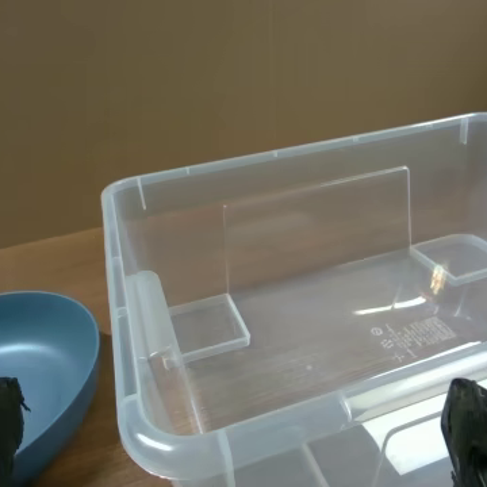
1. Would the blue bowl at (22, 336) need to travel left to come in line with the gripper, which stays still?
no
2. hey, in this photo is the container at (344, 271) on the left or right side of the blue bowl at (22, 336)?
right
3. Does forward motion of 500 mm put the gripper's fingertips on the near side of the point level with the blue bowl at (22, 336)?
no
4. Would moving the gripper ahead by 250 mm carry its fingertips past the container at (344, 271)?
no
